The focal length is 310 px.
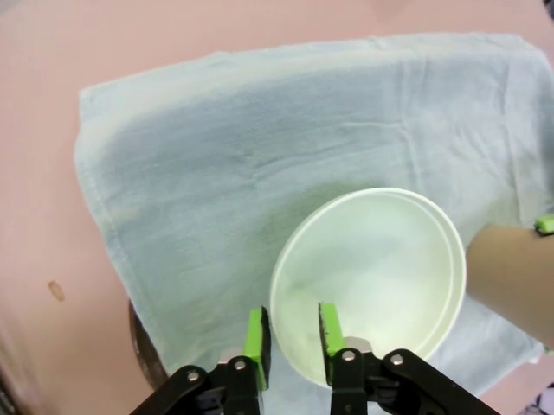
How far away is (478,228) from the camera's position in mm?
219

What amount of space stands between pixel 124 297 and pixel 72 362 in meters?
0.07

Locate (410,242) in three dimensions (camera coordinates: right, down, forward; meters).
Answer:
(0.082, 0.017, 0.174)

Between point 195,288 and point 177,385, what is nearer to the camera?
point 177,385

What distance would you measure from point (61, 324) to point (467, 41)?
391mm

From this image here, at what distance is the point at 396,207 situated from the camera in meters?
0.17

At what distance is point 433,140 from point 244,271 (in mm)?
163

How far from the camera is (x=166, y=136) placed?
16.1cm

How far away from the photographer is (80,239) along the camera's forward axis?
16.7cm

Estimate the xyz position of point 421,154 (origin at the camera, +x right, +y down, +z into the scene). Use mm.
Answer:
(107, -43, 207)

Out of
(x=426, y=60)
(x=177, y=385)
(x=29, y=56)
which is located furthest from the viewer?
(x=426, y=60)

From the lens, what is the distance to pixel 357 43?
196 millimetres

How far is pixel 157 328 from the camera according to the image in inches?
7.05

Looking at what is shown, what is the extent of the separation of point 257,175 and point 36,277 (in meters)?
0.16

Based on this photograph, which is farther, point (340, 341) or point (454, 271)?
point (454, 271)

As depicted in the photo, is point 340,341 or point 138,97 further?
point 138,97

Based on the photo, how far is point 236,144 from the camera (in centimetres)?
17.4

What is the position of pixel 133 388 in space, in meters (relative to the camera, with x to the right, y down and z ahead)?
(-0.099, 0.124, 0.185)

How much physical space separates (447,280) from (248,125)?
0.15m

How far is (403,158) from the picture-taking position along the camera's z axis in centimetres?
20.6

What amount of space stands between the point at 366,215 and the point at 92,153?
6.29 inches

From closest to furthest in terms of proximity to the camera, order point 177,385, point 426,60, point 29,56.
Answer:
point 177,385 < point 29,56 < point 426,60

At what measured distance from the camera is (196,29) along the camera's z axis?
173 mm
